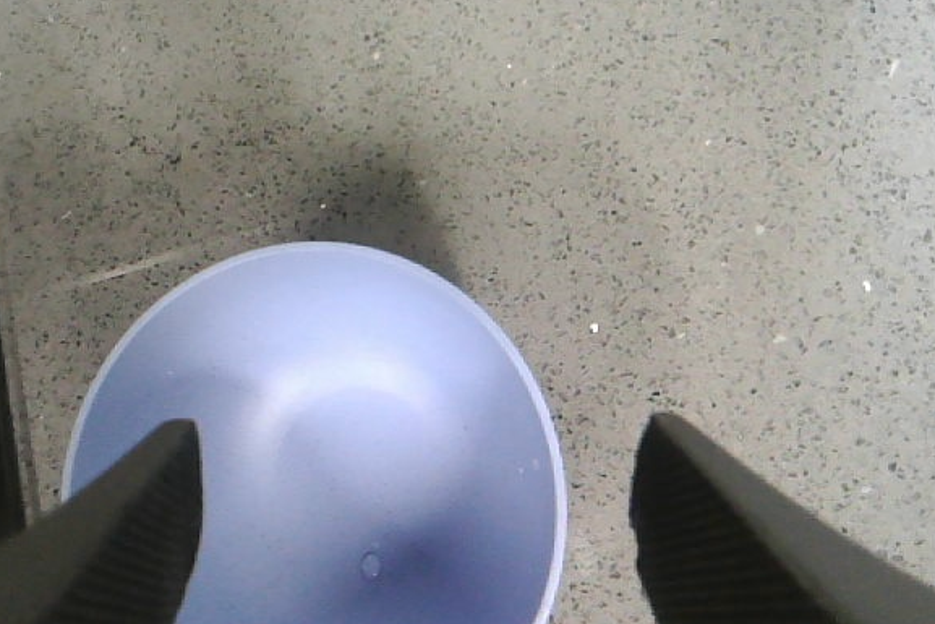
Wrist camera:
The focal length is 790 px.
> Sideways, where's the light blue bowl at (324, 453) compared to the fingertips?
My estimate is 3.7cm left.
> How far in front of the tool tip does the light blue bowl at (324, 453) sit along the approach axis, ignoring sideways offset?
The light blue bowl at (324, 453): 15.3cm.
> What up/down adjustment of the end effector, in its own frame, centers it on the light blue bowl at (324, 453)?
Shift 10.0cm down.
